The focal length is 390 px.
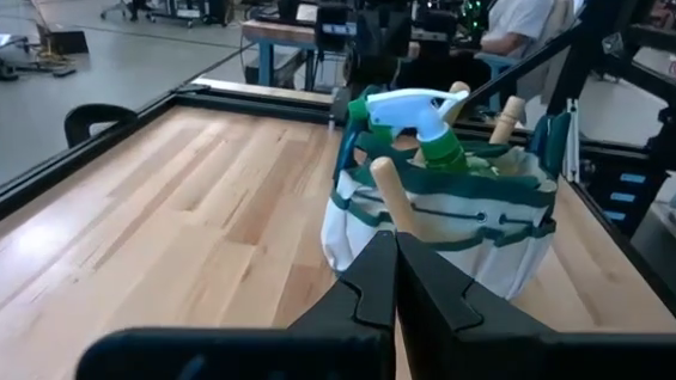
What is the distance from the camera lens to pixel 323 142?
0.691 metres

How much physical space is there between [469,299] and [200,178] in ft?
1.739

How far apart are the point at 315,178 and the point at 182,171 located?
0.189 metres

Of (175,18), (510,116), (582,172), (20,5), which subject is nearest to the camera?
(510,116)

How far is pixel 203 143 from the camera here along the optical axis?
0.645 m

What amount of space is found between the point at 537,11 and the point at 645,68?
1.188 m

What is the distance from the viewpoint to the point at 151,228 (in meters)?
0.450

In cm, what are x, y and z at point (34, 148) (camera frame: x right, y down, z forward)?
(-179.3, -24.4, 235.3)

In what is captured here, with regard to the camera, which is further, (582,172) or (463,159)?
(582,172)

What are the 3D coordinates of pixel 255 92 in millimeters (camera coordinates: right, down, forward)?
(-179, -213, 852)

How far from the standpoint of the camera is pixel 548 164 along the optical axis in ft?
1.100

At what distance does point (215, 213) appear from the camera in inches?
19.02

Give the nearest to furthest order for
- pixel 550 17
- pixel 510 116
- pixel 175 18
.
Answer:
1. pixel 510 116
2. pixel 550 17
3. pixel 175 18

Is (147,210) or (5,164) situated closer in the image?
(147,210)

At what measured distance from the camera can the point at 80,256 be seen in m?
0.404

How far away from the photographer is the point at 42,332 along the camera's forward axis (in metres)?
0.328

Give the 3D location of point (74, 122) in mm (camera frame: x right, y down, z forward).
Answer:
(-407, -105, 614)

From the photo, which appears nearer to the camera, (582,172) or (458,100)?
(458,100)

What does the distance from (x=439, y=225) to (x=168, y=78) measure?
12.796 ft

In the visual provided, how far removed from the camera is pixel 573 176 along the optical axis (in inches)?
24.90

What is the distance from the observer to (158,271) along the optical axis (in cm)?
39.3

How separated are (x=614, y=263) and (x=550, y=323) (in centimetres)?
15.8

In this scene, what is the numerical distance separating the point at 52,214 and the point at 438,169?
43.7 centimetres
